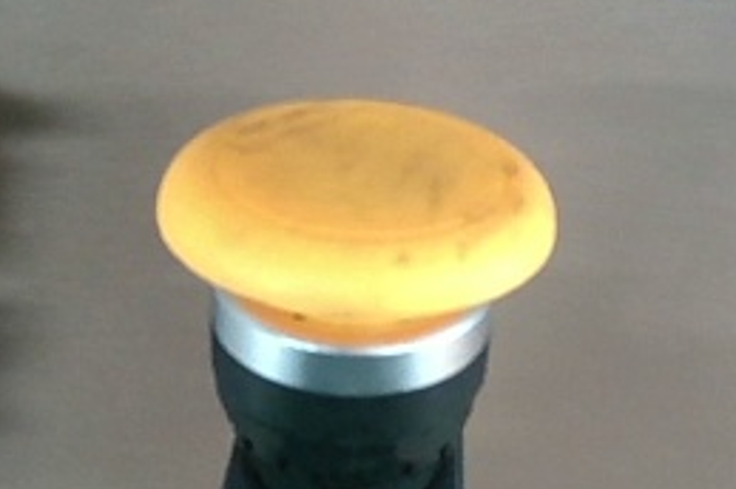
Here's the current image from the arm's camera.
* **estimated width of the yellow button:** 1.6 inches.
